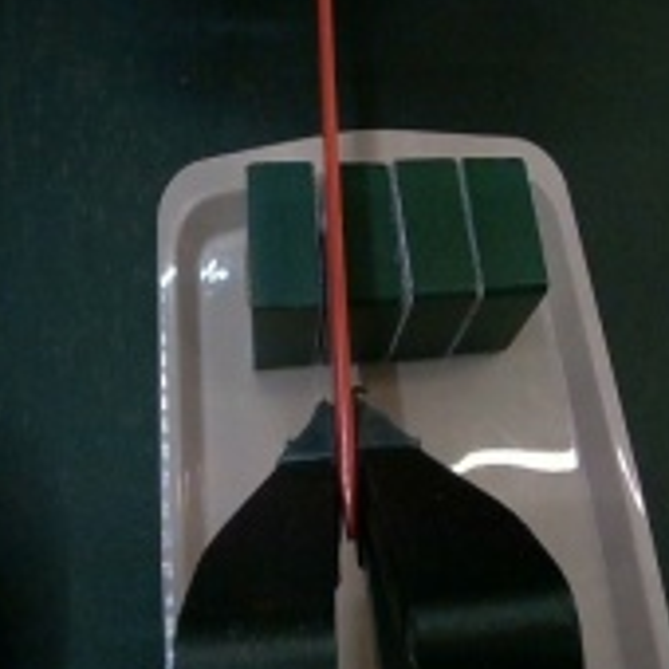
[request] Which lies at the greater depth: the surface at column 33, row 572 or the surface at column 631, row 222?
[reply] The surface at column 631, row 222
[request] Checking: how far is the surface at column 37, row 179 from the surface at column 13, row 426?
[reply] 65 mm
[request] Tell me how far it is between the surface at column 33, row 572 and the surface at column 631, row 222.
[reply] 221 mm
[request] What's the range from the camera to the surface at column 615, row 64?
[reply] 252 mm
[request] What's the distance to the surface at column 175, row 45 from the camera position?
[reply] 228 mm
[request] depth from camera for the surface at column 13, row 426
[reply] 184 mm
